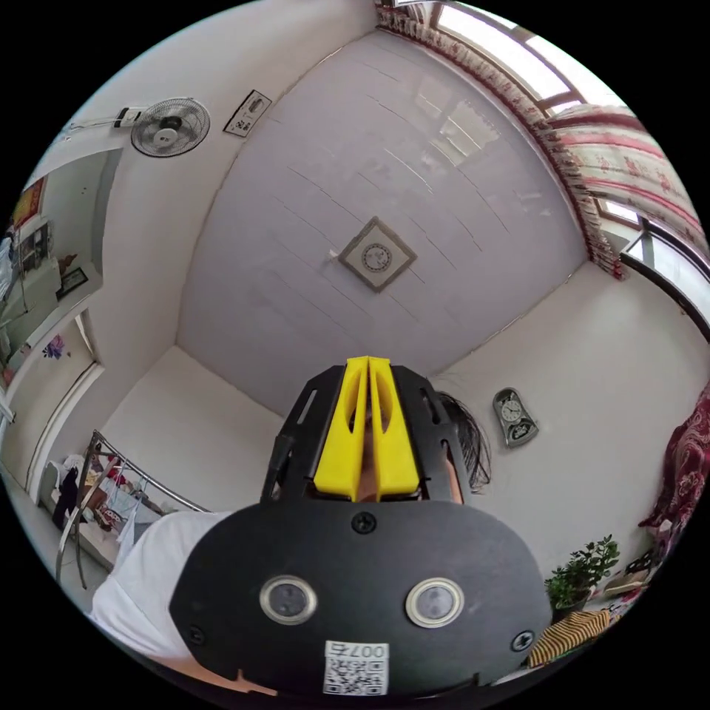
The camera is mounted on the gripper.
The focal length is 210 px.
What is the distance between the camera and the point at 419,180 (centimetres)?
approx. 118.6 centimetres
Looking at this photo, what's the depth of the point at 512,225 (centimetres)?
approx. 125.5 centimetres
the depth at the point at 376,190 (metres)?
approx. 1.274 metres
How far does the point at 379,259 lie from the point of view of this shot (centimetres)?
approx. 160.8 centimetres
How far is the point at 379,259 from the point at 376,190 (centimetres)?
approx. 56.8 centimetres
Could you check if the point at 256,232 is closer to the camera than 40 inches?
nope
